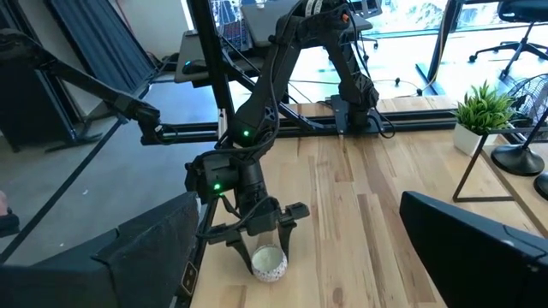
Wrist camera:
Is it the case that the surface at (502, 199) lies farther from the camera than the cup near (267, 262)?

Yes

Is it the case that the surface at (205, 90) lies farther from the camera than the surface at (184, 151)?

Yes

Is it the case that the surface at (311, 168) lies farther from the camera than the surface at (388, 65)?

No

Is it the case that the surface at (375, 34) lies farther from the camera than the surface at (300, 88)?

Yes

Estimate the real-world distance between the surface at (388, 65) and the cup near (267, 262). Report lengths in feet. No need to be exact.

10 feet

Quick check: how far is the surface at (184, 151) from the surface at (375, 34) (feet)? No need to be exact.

9 feet

